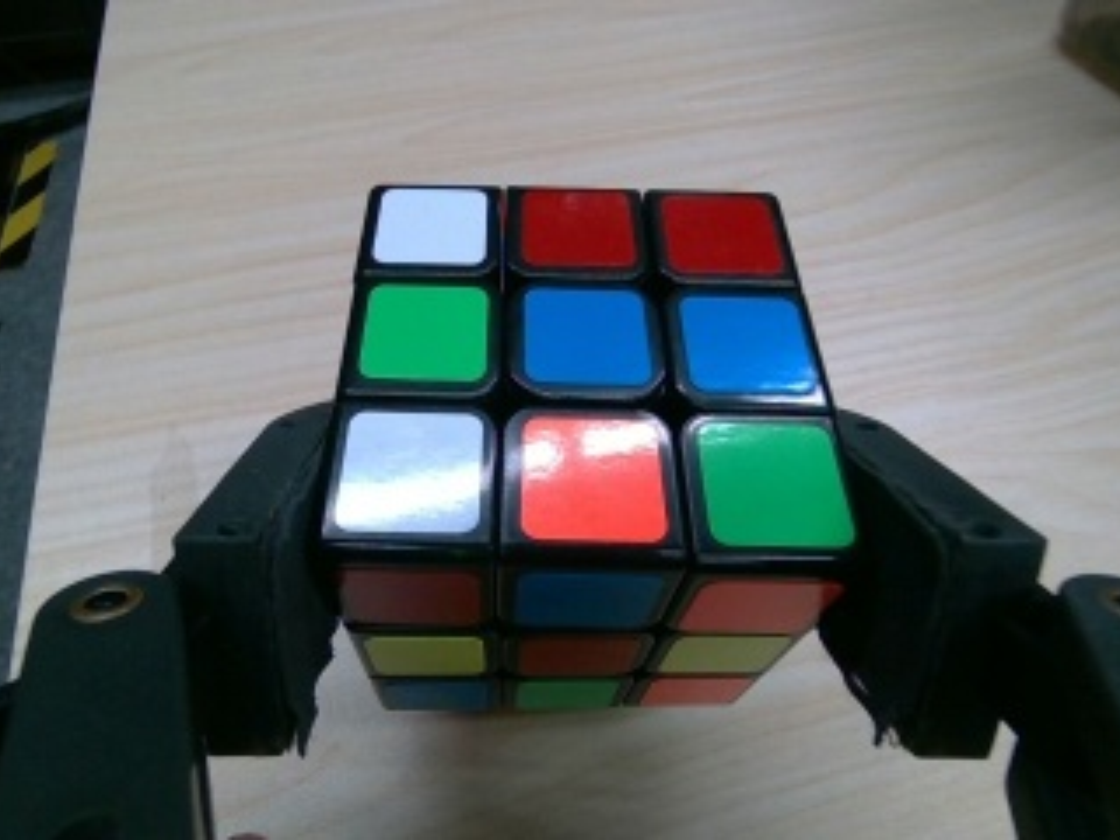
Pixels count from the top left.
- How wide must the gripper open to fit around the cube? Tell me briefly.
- Probably around 0.053 meters.
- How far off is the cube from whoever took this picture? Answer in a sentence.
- The cube sits about 0.077 meters away.
